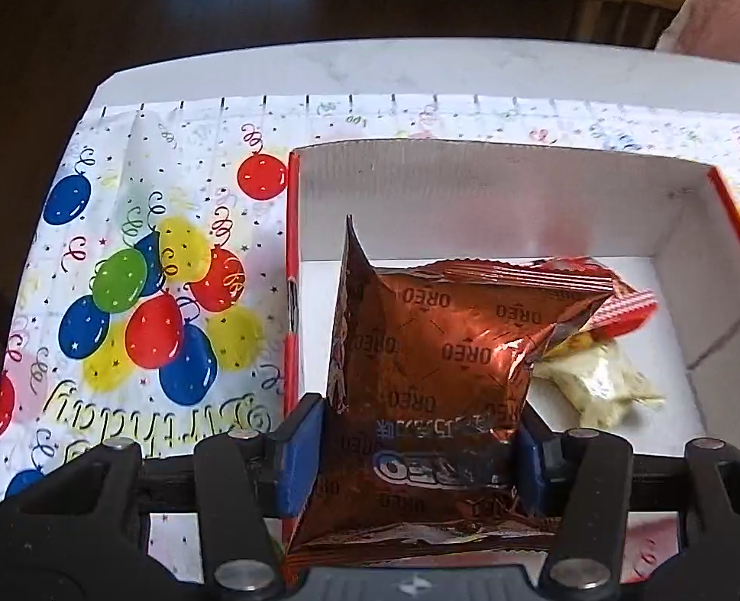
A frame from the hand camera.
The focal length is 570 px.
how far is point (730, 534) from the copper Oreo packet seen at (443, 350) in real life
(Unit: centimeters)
8.1 centimeters.
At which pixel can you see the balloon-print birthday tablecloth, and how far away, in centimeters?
(153, 311), 36.8 centimeters
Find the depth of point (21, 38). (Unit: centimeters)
170.5 centimeters.
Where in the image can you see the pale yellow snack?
(603, 384)
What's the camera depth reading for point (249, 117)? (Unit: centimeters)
46.8 centimeters.
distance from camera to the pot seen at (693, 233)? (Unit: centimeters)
Not in view.
